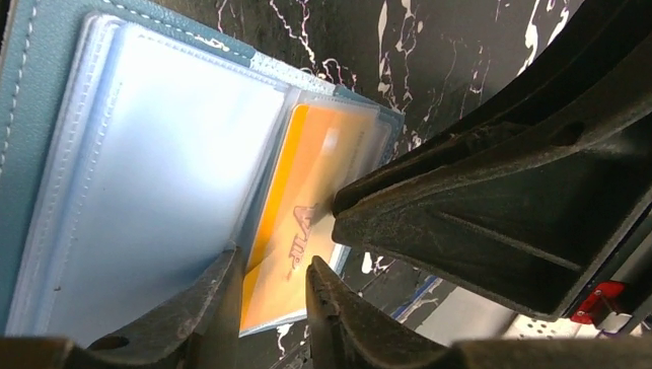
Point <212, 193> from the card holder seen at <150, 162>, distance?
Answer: About 2.4 centimeters.
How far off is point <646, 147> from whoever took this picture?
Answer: 12.6 centimeters from the camera.
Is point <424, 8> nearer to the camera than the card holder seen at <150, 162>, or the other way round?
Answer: Going with the card holder seen at <150, 162>.
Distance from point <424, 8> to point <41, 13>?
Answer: Close to 14.4 centimeters.
